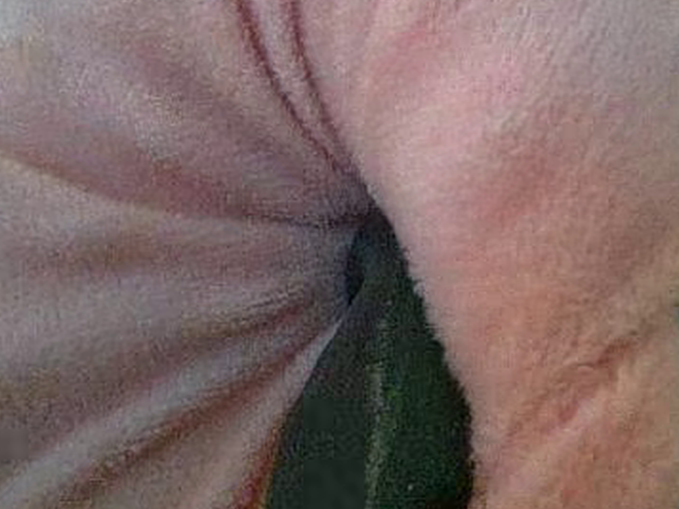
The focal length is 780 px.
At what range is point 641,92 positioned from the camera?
0.192 ft

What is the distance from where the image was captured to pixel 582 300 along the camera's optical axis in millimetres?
57

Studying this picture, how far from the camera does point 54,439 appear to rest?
0.091 m

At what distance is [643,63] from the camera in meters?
0.059

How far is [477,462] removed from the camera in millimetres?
61

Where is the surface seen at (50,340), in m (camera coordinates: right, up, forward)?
(-0.031, -0.009, 0.090)

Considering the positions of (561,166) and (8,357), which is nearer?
(561,166)

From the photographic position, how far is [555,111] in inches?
2.28

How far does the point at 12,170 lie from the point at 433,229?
5.4cm

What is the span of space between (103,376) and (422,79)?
50 millimetres

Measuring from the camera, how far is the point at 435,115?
0.215 ft

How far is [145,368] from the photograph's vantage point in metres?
0.093

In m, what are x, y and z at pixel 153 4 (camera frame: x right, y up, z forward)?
(-0.022, 0.030, 0.094)

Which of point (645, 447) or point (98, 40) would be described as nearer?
point (645, 447)

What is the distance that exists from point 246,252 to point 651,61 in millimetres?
55

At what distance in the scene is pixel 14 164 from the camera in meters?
0.095

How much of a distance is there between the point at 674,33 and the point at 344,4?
0.034 metres

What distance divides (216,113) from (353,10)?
0.080 feet

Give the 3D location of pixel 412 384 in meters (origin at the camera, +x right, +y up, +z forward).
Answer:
(0.006, -0.010, 0.062)
